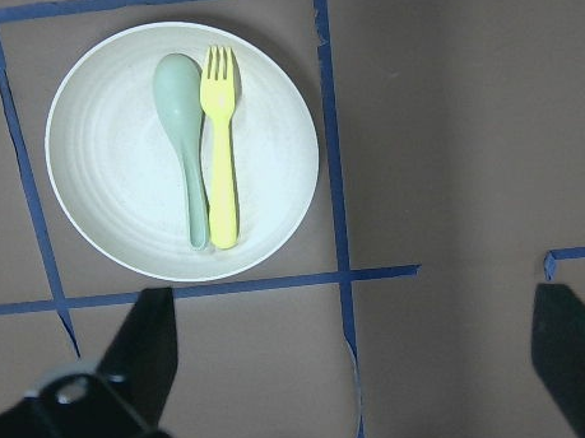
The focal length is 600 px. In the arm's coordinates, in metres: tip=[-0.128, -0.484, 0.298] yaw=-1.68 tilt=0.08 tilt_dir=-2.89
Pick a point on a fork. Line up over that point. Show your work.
Fork: at (218, 73)
Spot straight below the gripper: (322, 96)
Error right in the picture ≈ -0.075 m
Error up in the picture ≈ 0.021 m
Picture right, in the arm's axes = (cos(yaw), sin(yaw)) = (cos(-1.68), sin(-1.68)) = (-0.109, -0.994)
Picture up, in the arm's axes = (-sin(yaw), cos(yaw)) = (0.994, -0.109)
Move = error right × picture right + error up × picture up = -0.075 × (-0.109, -0.994) + 0.021 × (0.994, -0.109) = (0.029, 0.072) m
New position = tip + move = (-0.128, -0.484) + (0.029, 0.072) = (-0.099, -0.412) m
Distance to move = √(0.029² + 0.072²) = 0.078 m
Lined up to begin with (within 0.02 m)? 0.078 ≥ 0.02, so no
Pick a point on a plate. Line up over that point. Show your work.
Plate: at (114, 171)
Spot straight below the gripper: (322, 96)
Error right in the picture ≈ -0.162 m
Error up in the picture ≈ -0.056 m
Picture right, in the arm's axes = (cos(yaw), sin(yaw)) = (cos(-1.68), sin(-1.68)) = (-0.109, -0.994)
Picture up, in the arm's axes = (-sin(yaw), cos(yaw)) = (0.994, -0.109)
Move = error right × picture right + error up × picture up = -0.162 × (-0.109, -0.994) + (-0.056) × (0.994, -0.109) = (-0.038, 0.167) m
New position = tip + move = (-0.128, -0.484) + (-0.038, 0.167) = (-0.166, -0.317) m
Distance to move = √((-0.038)² + 0.167²) = 0.171 m
Lined up to begin with (within 0.02 m)? 0.171 ≥ 0.02, so no
